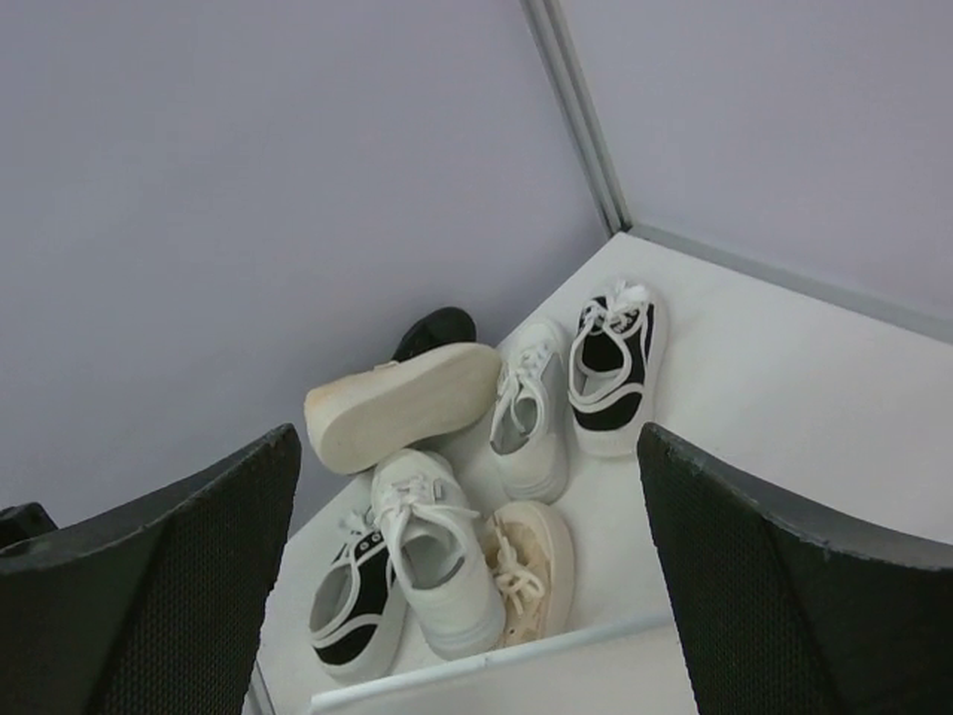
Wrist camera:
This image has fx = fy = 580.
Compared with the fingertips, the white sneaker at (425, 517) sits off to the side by 3.9 cm left.
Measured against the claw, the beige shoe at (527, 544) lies right.
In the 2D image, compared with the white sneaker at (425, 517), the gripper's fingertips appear higher.
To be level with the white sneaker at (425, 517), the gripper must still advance 14.1 cm.
